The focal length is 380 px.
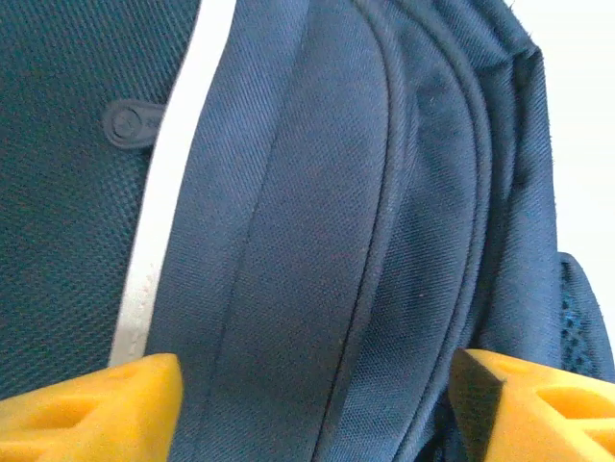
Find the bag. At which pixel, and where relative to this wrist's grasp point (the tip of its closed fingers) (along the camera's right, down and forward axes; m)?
[317,192], offset (0.000, -0.045, 0.006)

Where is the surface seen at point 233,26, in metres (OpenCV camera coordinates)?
(-0.020, -0.053, 0.095)

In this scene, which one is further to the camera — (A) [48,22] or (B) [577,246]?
(B) [577,246]

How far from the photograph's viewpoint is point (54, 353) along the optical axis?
0.094 meters

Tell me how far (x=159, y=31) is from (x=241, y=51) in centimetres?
2.1

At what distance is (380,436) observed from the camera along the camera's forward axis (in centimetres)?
11.2

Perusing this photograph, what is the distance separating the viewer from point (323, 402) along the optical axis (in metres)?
0.104

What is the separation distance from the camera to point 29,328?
0.305ft

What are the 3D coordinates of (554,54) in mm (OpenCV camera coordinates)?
(101, -73, 153)

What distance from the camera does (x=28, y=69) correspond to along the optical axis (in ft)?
0.306

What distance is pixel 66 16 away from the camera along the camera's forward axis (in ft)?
0.303

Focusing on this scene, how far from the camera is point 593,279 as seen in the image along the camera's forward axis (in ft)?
0.521

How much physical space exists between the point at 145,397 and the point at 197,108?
6.8 cm

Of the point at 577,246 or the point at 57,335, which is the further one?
the point at 577,246

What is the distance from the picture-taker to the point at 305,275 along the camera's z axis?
3.96 inches

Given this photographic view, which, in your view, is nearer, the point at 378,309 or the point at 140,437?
the point at 140,437

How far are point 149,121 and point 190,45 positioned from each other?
22 mm
